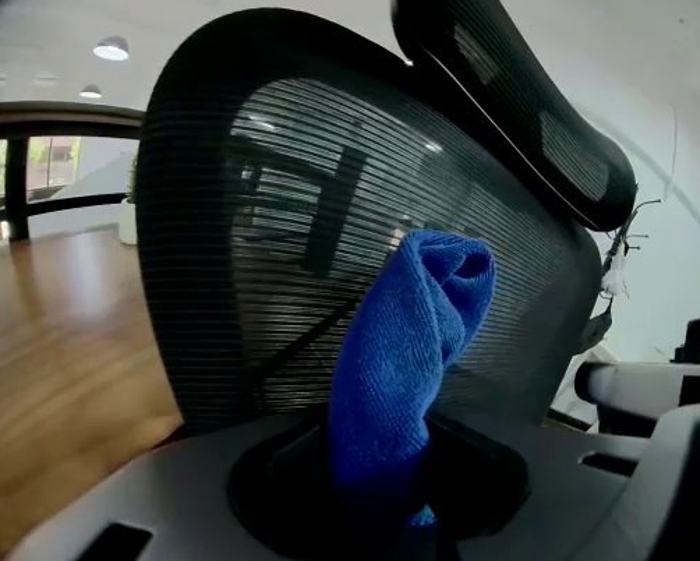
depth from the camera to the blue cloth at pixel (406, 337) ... 2.9in
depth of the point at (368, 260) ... 4.9in
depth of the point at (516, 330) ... 7.5in
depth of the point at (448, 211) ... 5.3in
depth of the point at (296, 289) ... 4.5in
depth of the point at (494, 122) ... 4.6in
